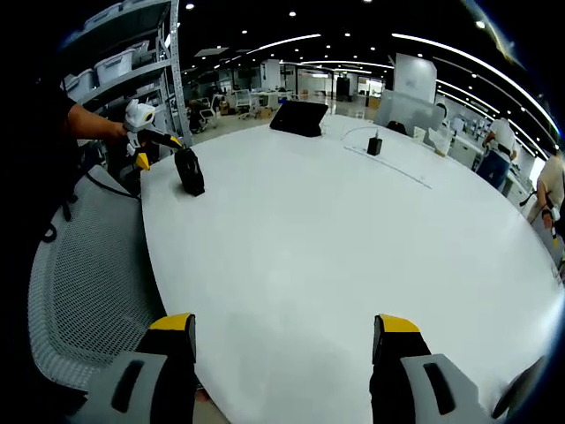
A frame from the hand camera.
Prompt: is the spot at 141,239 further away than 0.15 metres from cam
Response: Yes.

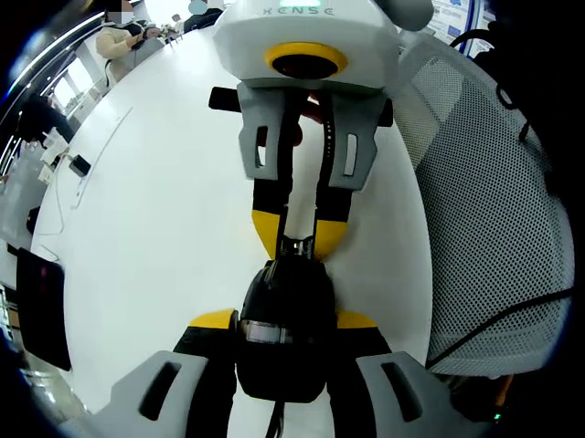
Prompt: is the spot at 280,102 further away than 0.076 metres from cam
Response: Yes.

